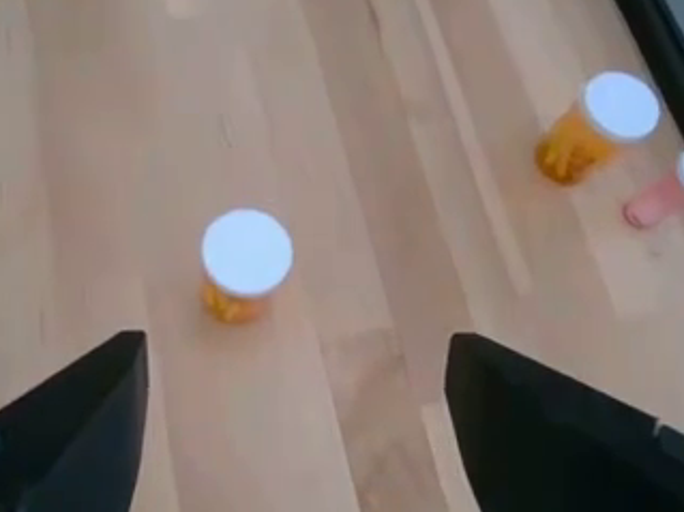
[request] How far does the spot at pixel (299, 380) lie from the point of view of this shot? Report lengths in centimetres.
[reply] 39.1 centimetres
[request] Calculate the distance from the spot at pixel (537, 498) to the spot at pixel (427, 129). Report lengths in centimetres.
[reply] 40.8 centimetres
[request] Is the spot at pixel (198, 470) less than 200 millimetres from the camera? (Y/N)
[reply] N
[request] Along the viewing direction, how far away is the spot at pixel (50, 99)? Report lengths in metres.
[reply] 0.418 metres
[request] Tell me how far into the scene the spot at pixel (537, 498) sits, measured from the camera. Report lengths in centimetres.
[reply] 8.5 centimetres
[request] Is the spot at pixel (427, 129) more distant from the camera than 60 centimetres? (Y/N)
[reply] N
